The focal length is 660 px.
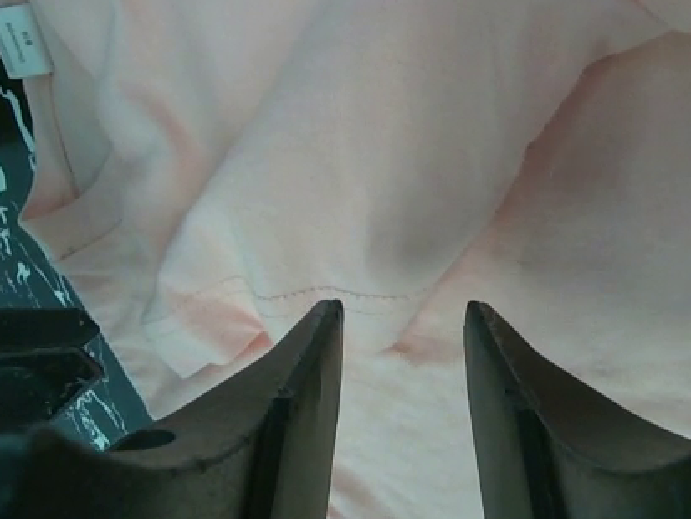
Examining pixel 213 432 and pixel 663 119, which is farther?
pixel 663 119

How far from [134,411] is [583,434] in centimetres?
31.8

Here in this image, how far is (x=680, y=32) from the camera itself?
11.3 cm

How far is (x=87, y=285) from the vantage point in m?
0.292

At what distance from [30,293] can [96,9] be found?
211 mm

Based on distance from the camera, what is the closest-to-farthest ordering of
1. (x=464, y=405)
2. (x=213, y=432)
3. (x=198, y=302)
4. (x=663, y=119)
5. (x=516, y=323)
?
(x=213, y=432) < (x=663, y=119) < (x=516, y=323) < (x=464, y=405) < (x=198, y=302)

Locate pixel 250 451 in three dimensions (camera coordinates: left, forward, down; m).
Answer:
(0.010, 0.074, 0.021)

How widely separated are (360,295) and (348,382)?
0.056 m

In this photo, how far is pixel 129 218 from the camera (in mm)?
267

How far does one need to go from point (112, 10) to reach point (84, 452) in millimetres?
203

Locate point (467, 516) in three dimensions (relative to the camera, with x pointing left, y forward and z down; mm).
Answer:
(-40, 214, 84)

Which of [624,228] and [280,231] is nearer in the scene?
[624,228]

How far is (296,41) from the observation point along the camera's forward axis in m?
0.170

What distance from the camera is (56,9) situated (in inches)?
9.12

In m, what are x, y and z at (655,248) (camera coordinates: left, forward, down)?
(-0.066, 0.134, -0.002)

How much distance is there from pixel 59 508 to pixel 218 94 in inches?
7.10

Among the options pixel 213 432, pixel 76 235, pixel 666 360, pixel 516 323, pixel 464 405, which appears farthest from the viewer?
pixel 76 235

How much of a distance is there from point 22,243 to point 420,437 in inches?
9.82

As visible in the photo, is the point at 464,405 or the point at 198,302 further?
the point at 198,302

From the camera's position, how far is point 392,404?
0.702 ft

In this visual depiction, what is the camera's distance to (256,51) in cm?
18.7

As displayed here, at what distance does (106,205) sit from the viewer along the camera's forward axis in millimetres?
269

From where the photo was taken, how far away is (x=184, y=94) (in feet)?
0.706
